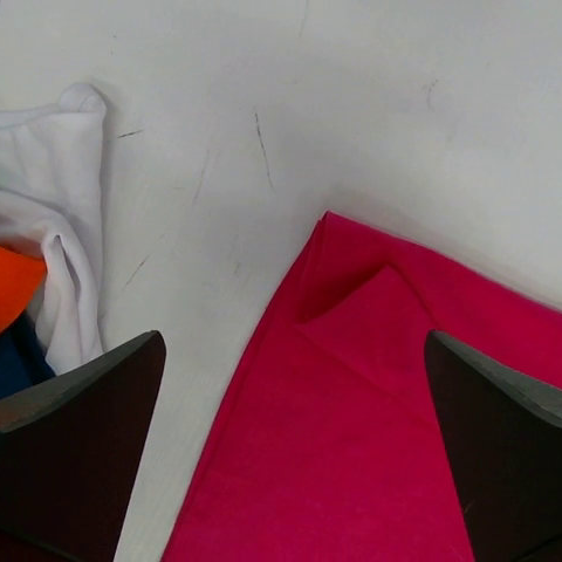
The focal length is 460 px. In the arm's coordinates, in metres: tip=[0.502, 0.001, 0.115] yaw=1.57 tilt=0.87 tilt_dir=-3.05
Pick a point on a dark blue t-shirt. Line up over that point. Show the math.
Dark blue t-shirt: at (7, 362)
Where the gripper would land: (313, 316)
Gap right in the picture ≈ -0.146 m
Gap up in the picture ≈ -0.020 m
Picture right, in the arm's axes = (cos(yaw), sin(yaw)) = (cos(1.57), sin(1.57)) = (0.001, 1.000)
Picture up, in the arm's axes = (-sin(yaw), cos(yaw)) = (-1.000, 0.001)
Move = gap right × picture right + gap up × picture up = -0.146 × (0.001, 1.000) + (-0.020) × (-1.000, 0.001) = (0.020, -0.146) m
Target = tip + move = (0.502, 0.001) + (0.020, -0.146) = (0.522, -0.145) m
Distance to move = √(0.020² + (-0.146)²) = 0.147 m
Lined up to begin with (within 0.02 m)? 0.147 ≥ 0.02, so no
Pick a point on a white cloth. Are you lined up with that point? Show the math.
White cloth: at (49, 176)
Where the gripper would land: (313, 316)
Gap right in the picture ≈ -0.140 m
Gap up in the picture ≈ 0.075 m
Picture right, in the arm's axes = (cos(yaw), sin(yaw)) = (cos(1.57), sin(1.57)) = (0.001, 1.000)
Picture up, in the arm's axes = (-sin(yaw), cos(yaw)) = (-1.000, 0.001)
Move = gap right × picture right + gap up × picture up = -0.140 × (0.001, 1.000) + 0.075 × (-1.000, 0.001) = (-0.075, -0.140) m
Target = tip + move = (0.502, 0.001) + (-0.075, -0.140) = (0.427, -0.139) m
Distance to move = √((-0.075)² + (-0.140)²) = 0.159 m
Lined up (within 0.02 m)? 0.159 ≥ 0.02, so no
